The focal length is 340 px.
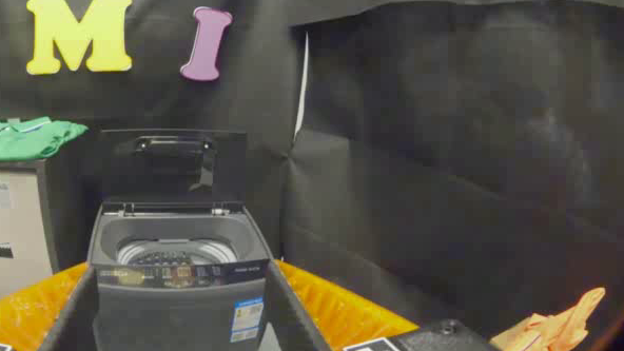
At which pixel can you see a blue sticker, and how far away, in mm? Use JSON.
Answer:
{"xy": [248, 318], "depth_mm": 678}

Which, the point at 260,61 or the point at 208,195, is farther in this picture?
the point at 260,61

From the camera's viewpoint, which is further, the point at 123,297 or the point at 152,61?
the point at 152,61

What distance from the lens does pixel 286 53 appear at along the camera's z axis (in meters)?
1.174

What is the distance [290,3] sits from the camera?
107.9 centimetres

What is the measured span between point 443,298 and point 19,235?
982 millimetres

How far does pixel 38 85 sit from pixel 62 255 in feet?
2.378

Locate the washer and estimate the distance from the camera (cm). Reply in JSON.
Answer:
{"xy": [178, 312], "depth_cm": 58.7}

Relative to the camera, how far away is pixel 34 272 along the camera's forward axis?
1.585 ft

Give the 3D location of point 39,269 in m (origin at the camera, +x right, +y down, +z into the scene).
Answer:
(-0.504, 0.240, 0.485)

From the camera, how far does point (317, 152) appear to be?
1168 millimetres

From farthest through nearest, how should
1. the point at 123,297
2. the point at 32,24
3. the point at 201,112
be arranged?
the point at 201,112 → the point at 32,24 → the point at 123,297

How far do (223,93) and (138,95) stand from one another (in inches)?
12.22

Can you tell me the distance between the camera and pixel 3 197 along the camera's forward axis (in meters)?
0.402

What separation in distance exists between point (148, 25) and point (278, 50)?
480mm

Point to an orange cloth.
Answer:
[552,338]

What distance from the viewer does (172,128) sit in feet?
3.729

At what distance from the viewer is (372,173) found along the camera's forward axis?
0.983 meters

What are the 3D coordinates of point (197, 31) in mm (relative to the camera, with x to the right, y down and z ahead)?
(-371, -579, 1034)

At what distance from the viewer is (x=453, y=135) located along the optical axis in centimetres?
75.9
